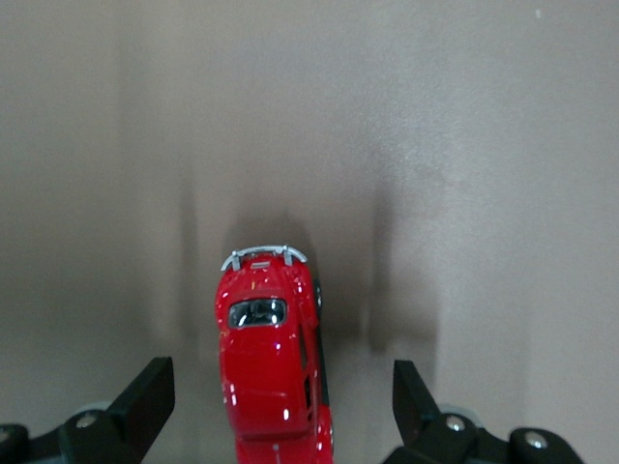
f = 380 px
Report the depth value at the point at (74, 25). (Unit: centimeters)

roughly 17.3 cm

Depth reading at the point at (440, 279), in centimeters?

roughly 17.2 cm

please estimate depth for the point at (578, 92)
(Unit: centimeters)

roughly 15.9 cm

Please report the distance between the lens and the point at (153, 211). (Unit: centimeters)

roughly 17.9 cm

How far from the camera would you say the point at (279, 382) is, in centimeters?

roughly 14.2 cm

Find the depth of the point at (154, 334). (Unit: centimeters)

roughly 18.6 cm

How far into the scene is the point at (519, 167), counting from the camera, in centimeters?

roughly 16.4 cm

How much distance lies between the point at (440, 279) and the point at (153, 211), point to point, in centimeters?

roughly 13.9 cm

